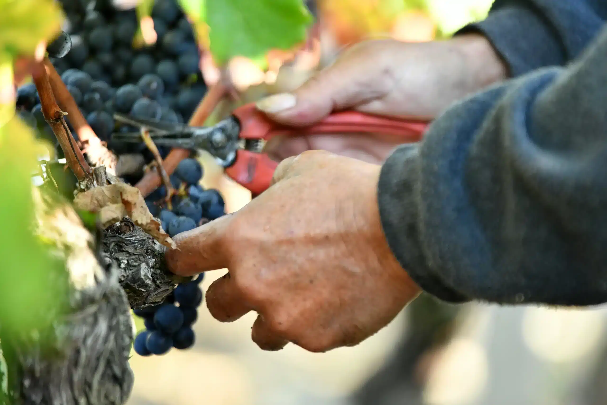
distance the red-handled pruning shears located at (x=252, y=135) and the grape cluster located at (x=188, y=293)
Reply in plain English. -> It's about 10.6 cm.
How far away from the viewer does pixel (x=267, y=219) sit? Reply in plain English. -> Depth: 40.9 cm.
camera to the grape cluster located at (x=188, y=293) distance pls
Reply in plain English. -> It's roughly 46.9 cm from the lens.
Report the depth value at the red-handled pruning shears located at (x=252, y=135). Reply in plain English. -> Approximately 51.2 cm.
